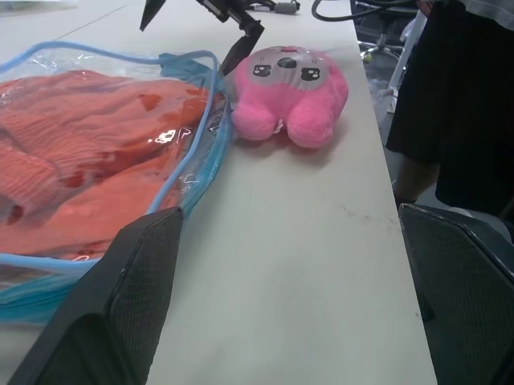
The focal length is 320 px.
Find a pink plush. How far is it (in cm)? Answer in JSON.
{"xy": [291, 88], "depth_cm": 24.5}
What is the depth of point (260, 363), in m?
0.132
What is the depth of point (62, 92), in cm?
21.8
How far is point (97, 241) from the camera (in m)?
0.136
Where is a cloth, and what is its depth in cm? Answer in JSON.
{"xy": [93, 142], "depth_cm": 18.3}
